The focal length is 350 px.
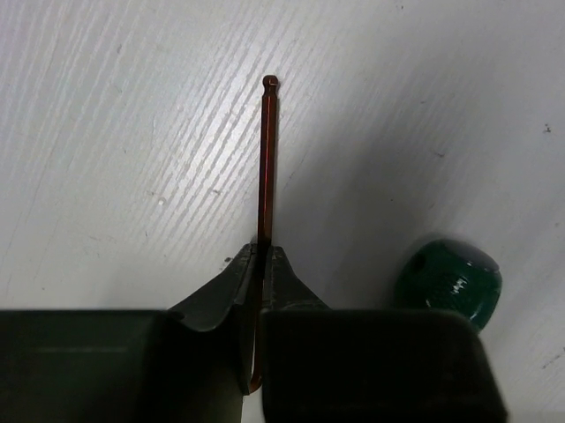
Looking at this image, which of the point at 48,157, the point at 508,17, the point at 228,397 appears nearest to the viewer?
the point at 228,397

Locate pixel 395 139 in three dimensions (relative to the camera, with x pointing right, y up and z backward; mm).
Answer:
(48, 30, -137)

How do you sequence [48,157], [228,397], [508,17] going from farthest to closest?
[48,157]
[508,17]
[228,397]

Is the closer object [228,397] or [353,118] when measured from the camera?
[228,397]

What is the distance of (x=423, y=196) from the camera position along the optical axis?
14.2 cm

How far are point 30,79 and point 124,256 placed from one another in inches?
3.24

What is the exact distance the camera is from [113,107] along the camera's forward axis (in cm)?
14.1

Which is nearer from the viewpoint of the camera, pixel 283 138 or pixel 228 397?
pixel 228 397

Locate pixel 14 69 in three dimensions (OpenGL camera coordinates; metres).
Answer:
(-0.107, 0.060, -0.140)

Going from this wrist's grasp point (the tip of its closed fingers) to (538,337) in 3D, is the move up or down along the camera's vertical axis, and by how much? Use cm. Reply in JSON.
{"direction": "down", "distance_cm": 3.8}

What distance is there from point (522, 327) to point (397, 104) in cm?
11.4

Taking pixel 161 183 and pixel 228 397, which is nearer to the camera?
pixel 228 397

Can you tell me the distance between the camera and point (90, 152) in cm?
14.6

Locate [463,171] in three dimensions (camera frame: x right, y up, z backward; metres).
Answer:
(0.076, 0.018, -0.139)

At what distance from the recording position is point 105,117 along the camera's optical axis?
14.2cm

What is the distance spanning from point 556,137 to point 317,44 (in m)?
0.100

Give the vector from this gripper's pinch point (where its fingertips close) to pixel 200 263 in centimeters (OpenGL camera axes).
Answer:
(-2.8, -0.5, -0.5)

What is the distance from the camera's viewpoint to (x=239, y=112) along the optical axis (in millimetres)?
139

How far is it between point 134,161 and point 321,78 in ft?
0.275

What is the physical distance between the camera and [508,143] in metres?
0.135

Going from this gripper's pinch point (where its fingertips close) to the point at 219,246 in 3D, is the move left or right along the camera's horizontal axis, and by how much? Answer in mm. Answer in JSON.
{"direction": "left", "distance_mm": 19}

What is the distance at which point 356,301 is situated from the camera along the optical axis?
15.4 centimetres

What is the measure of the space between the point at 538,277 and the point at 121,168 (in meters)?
0.184

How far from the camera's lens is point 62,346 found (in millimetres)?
32

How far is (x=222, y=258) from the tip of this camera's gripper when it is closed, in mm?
19

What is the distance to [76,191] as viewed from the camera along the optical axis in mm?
150
